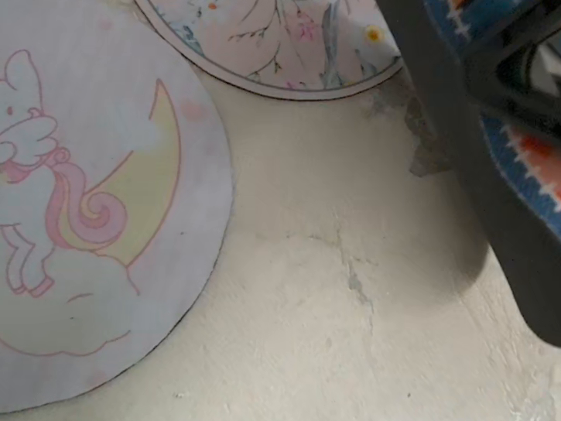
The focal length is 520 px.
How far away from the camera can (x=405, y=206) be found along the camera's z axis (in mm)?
256

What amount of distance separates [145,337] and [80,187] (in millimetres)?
66

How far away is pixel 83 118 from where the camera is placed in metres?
0.24

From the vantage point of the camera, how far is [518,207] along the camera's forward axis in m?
0.17

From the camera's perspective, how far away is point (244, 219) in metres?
0.24

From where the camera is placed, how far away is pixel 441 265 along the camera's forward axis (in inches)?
9.85

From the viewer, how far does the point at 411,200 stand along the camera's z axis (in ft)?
0.84

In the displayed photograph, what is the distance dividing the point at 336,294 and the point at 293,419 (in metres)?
0.05

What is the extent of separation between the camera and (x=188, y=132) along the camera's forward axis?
9.69 inches

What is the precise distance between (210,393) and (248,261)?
5.4 centimetres

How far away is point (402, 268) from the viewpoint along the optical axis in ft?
0.81

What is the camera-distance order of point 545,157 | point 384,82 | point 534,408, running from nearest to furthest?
point 545,157 → point 534,408 → point 384,82

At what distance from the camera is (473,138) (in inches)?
6.85

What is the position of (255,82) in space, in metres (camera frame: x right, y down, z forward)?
(-0.011, -0.060, 0.261)

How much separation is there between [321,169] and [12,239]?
13.5 cm

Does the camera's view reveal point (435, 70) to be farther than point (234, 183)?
No

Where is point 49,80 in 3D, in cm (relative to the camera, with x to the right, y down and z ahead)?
(-10.1, -5.4, 24.1)

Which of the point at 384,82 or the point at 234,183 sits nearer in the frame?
the point at 234,183

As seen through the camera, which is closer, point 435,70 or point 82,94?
point 435,70

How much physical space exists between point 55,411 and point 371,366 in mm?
128

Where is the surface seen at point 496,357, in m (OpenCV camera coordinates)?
(0.105, 0.066, 0.241)

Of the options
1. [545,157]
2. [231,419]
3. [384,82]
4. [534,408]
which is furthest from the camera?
[384,82]

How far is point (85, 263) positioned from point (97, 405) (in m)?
0.05
